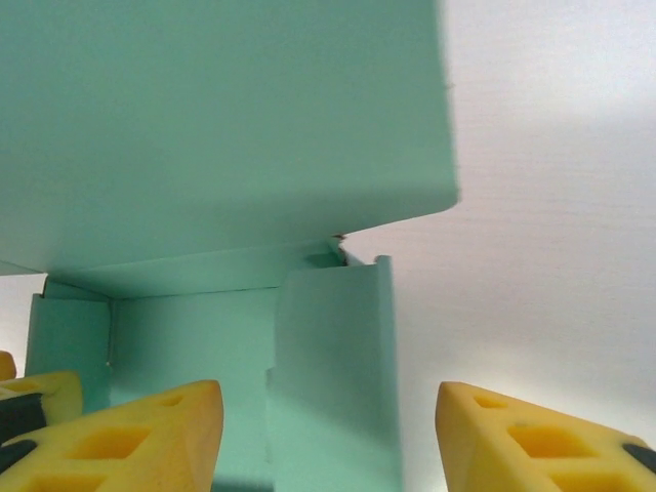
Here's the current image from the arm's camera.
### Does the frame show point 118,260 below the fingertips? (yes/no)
No.

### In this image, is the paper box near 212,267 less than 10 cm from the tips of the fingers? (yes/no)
Yes.

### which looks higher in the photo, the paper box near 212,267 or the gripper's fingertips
The paper box near 212,267.

